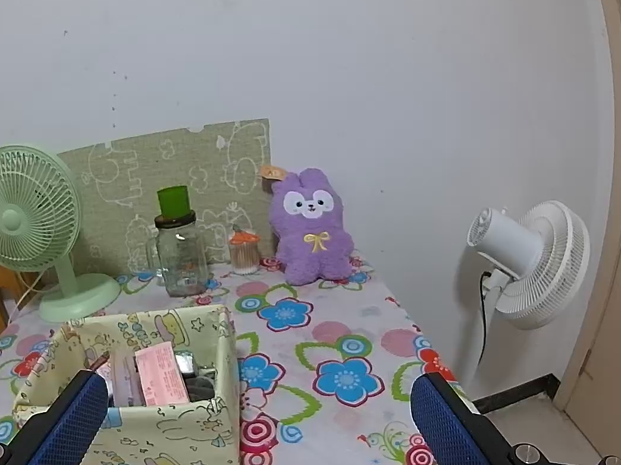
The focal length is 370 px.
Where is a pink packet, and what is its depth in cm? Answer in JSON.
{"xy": [163, 387], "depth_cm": 30.9}
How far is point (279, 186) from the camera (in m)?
0.67
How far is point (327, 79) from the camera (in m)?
0.63
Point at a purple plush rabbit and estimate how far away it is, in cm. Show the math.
Position in the image: (315, 247)
Opposite edges: (277, 235), (342, 219)
Apparent span = √((342 − 277)² + (235 − 219)²) = 67 px
Actual span ≈ 11.9 cm
Distance from the camera = focal length × actual span / apparent span = 370 × 11.9 / 67 = 65.7 cm
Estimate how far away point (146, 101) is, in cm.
62.3
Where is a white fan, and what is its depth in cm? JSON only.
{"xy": [540, 253], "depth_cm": 57.8}
